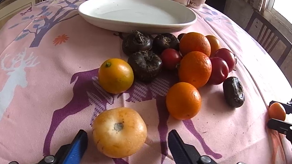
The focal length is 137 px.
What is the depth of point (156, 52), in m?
0.198
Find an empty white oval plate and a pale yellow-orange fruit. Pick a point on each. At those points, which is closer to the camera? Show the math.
Empty white oval plate: at (137, 12), depth ≈ 28.3 cm
Pale yellow-orange fruit: at (119, 131), depth ≈ 9.6 cm
Compare the depths: 9.6 < 28.3
Closer to the camera: pale yellow-orange fruit
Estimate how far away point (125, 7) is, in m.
0.308
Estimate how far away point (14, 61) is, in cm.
17.9
